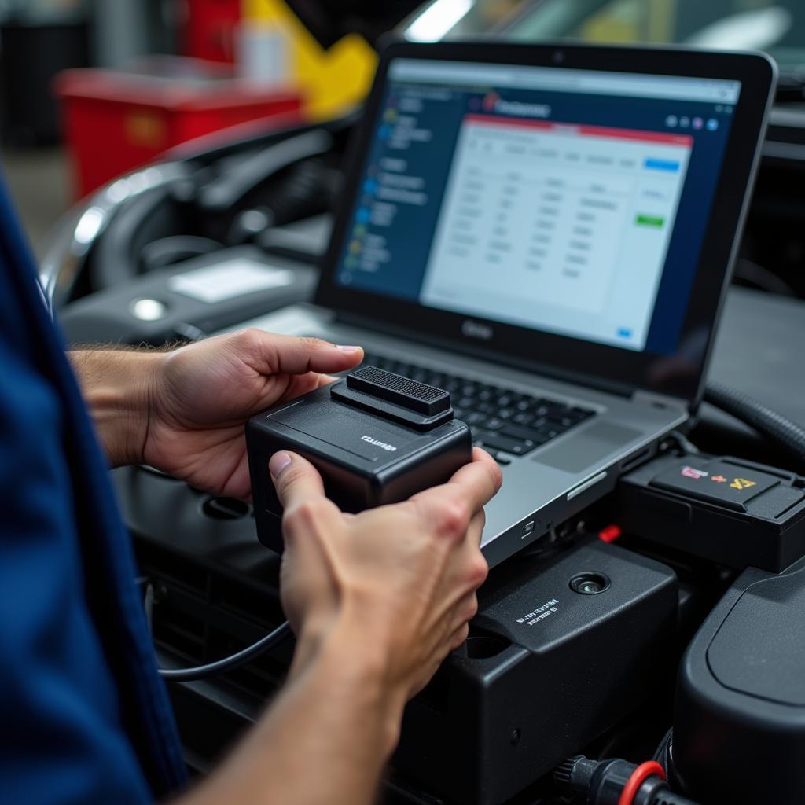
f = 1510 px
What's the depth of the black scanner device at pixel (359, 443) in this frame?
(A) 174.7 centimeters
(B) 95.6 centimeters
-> B
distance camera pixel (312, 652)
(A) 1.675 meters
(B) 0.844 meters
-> B
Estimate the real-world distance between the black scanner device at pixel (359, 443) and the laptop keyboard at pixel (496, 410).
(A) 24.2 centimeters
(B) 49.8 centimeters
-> A
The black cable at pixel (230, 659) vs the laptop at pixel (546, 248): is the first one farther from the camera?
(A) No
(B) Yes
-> A
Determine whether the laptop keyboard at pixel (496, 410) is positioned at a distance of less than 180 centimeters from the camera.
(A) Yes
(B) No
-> A
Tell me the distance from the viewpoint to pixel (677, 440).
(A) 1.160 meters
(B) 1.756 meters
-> A
